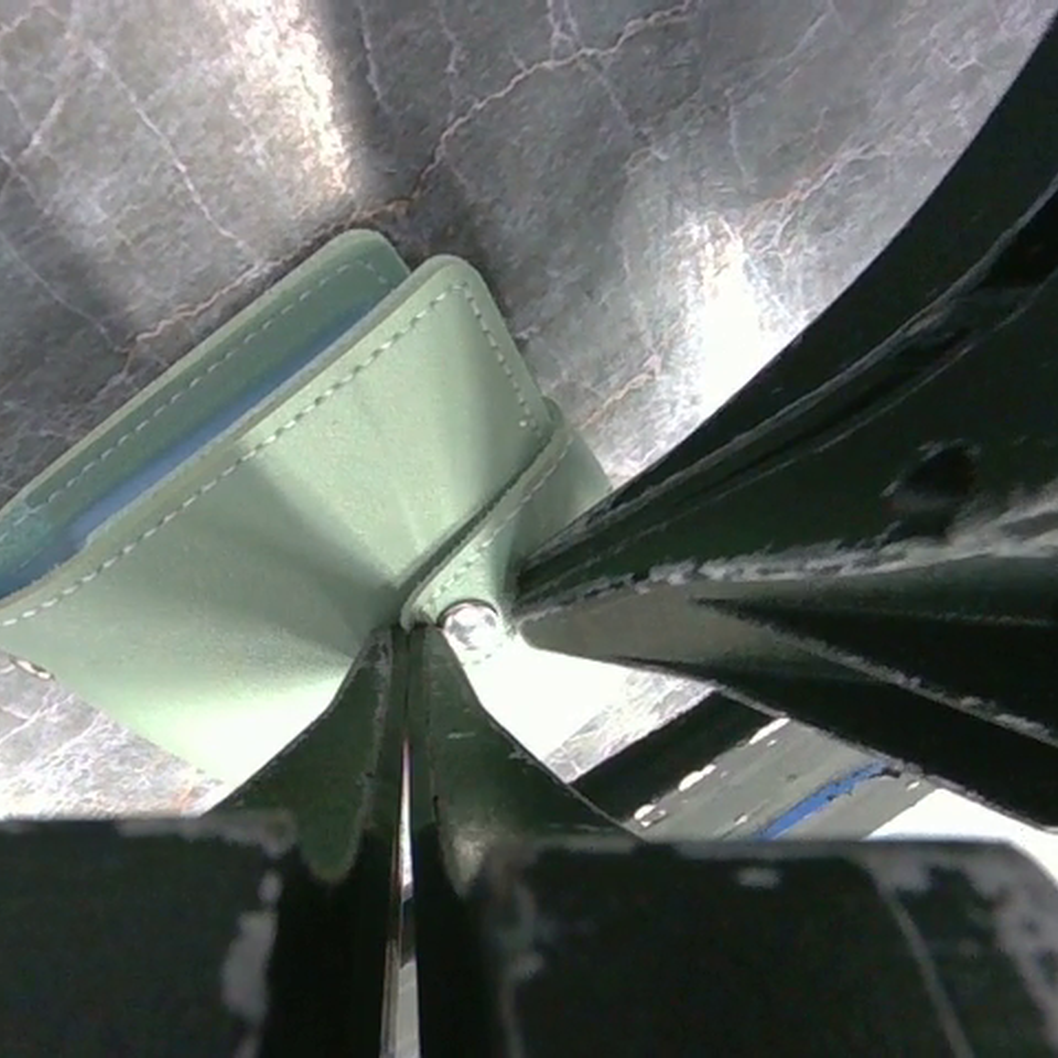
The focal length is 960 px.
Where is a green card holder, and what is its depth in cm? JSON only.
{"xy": [311, 494], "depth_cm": 12.4}
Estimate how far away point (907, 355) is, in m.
0.090
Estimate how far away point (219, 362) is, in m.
0.122
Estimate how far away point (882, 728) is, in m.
0.125
